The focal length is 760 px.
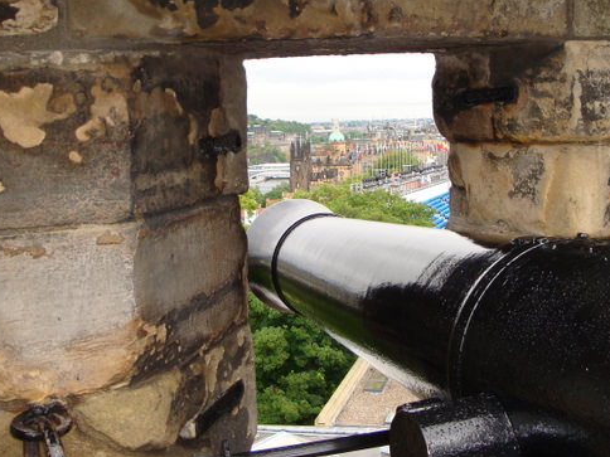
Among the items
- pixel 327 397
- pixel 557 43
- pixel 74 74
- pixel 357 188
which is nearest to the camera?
pixel 74 74

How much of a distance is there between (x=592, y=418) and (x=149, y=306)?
2.65 feet

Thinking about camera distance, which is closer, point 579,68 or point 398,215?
point 579,68

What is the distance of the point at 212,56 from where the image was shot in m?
1.47

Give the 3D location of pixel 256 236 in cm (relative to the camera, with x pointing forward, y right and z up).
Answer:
(223, -14, -2)

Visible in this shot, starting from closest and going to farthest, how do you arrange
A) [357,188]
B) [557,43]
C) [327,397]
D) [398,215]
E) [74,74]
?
[74,74]
[557,43]
[327,397]
[398,215]
[357,188]

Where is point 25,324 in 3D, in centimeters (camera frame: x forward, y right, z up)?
(130, -46, -16)

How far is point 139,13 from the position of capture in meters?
1.27

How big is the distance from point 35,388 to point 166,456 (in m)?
0.27

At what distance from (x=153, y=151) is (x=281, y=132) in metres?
41.3

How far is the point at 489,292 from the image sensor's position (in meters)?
1.04

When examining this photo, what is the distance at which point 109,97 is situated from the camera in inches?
50.0

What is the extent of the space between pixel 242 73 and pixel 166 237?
0.44 metres

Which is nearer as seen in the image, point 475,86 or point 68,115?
point 68,115

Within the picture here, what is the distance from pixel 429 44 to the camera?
1571mm

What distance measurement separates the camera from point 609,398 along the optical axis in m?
0.76

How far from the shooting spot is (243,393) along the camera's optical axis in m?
1.69

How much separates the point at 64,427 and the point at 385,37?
879 mm

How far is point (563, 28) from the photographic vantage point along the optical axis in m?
1.55

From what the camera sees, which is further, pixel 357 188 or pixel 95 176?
pixel 357 188

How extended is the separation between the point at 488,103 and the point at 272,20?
0.64m

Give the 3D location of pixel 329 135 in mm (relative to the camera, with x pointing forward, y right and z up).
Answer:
(38835, 1275, 4823)

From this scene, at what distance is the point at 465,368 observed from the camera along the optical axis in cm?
102
